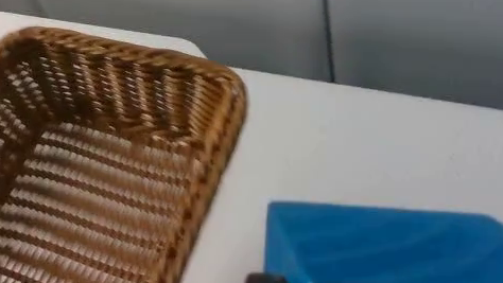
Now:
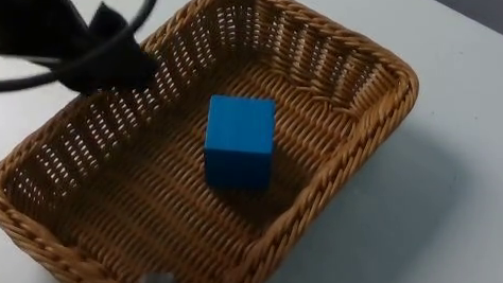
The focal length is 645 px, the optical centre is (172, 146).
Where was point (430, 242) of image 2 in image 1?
hidden
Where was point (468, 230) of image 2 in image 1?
hidden
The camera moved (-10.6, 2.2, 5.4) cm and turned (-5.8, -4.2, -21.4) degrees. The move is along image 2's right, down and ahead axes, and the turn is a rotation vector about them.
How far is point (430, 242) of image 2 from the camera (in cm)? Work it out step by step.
Match in image 1: hidden, so can't triangulate
Depth by eye ~ 48.8 cm
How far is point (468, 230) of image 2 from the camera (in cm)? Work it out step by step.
Match in image 1: hidden, so can't triangulate
Depth by eye ~ 49.1 cm
